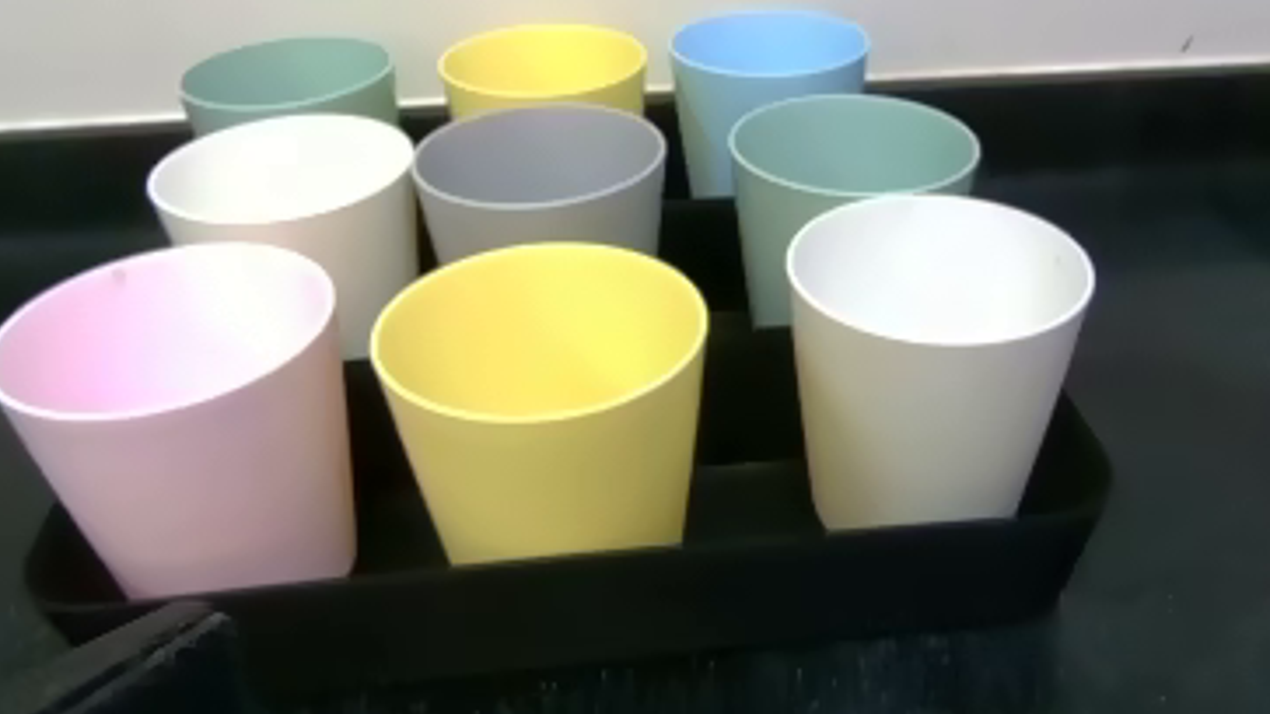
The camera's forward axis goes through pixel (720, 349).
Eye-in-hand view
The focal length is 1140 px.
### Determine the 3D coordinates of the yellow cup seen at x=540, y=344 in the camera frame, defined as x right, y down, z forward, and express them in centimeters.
(-4.8, -0.1, 30.1)

